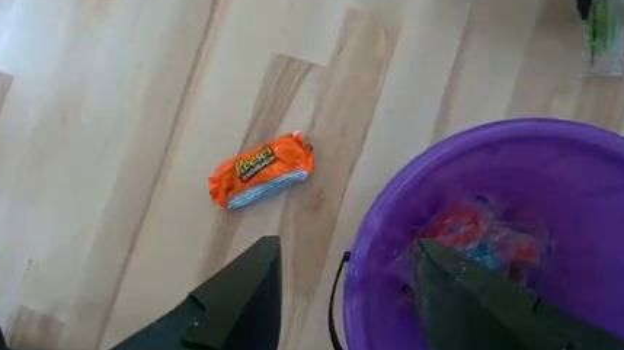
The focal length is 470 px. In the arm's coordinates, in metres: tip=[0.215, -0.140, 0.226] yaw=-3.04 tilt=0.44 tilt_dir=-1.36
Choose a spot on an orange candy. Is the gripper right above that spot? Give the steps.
Orange candy: at (268, 169)
Where the gripper would land: (337, 230)
Offset right in the picture ≈ -0.050 m
Offset up in the picture ≈ 0.043 m
Picture right, in the arm's axes = (cos(yaw), sin(yaw)) = (cos(-3.04), sin(-3.04)) = (-0.995, -0.101)
Picture up, in the arm's axes = (-sin(yaw), cos(yaw)) = (0.101, -0.995)
Move = offset right × picture right + offset up × picture up = -0.050 × (-0.995, -0.101) + 0.043 × (0.101, -0.995) = (0.054, -0.038) m
New position = tip + move = (0.215, -0.140) + (0.054, -0.038) = (0.269, -0.178) m
Distance to move = √(0.054² + (-0.038)²) = 0.066 m
Lined up (within 0.02 m)? 0.066 ≥ 0.02, so no
